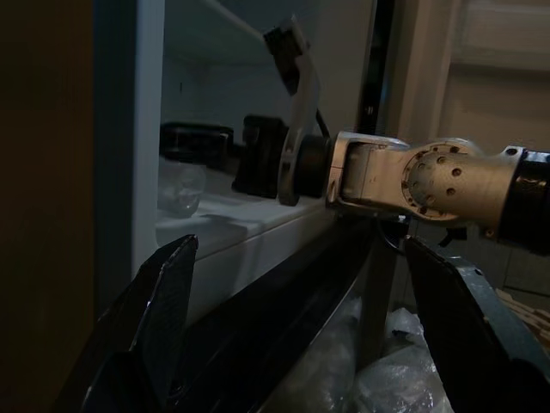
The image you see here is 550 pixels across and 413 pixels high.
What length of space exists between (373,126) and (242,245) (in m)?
0.360

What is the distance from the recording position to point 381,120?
0.519 metres

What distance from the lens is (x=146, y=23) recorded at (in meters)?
0.130

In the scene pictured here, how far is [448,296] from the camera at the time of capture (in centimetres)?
8.0

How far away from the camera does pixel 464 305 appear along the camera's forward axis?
2.93 inches

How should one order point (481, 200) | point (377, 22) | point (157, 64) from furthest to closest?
point (377, 22) > point (481, 200) > point (157, 64)

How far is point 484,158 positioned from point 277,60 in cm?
15.6

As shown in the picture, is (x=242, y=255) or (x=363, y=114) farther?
(x=363, y=114)

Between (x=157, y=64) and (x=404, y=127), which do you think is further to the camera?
(x=404, y=127)

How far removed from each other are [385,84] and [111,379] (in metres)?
0.515

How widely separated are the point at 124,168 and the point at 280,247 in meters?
0.180

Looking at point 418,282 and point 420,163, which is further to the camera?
point 420,163

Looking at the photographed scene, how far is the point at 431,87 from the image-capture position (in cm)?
47.3

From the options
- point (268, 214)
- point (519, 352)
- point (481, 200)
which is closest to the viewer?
point (519, 352)

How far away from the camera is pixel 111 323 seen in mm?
69

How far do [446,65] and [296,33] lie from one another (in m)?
0.318

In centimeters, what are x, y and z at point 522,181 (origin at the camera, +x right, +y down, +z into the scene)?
(13.6, -1.4, 18.9)

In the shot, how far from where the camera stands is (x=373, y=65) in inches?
19.61

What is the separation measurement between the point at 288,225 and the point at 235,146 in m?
0.088

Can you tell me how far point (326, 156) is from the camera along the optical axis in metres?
0.237

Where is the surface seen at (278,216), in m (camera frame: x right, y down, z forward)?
(0.002, 0.008, 0.279)

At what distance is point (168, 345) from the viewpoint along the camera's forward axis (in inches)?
3.11

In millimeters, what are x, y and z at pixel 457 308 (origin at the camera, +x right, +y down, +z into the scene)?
(41, 23, 77)
